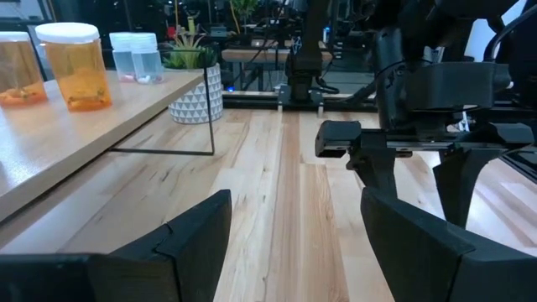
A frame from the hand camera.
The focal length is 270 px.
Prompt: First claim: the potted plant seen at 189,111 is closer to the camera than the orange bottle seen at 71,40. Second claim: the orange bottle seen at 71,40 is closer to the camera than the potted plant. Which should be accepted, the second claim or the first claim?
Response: The second claim

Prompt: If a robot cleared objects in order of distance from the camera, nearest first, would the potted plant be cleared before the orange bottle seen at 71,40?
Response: No

